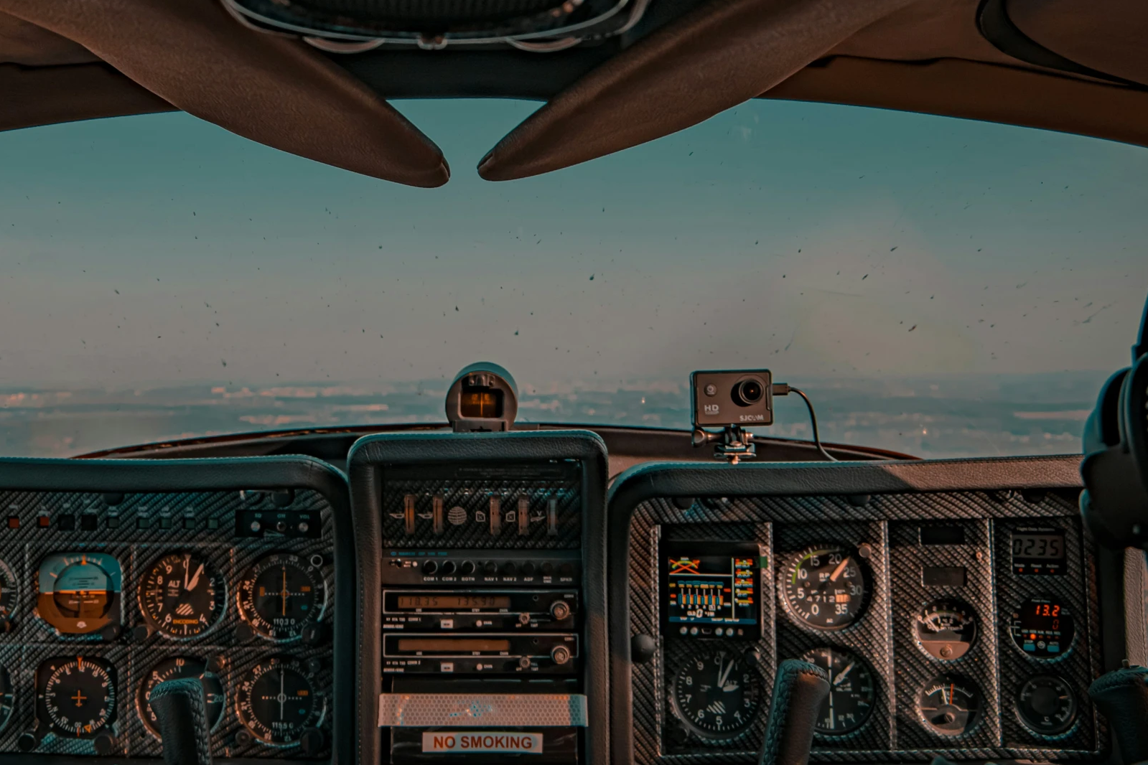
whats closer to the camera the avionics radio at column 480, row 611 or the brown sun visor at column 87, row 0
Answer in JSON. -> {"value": "brown sun visor"}
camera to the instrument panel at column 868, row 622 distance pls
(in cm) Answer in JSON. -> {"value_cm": 115.2}
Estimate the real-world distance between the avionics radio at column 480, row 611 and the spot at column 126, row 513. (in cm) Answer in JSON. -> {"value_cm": 31.7}
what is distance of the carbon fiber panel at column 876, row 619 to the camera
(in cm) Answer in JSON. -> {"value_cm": 115.2}
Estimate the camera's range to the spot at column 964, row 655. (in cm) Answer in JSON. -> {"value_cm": 116.0}
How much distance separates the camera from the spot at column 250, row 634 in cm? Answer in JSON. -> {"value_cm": 114.9}
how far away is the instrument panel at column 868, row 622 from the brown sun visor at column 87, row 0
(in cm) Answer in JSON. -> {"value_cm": 82.9}
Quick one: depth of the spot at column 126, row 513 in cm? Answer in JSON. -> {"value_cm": 115.6}
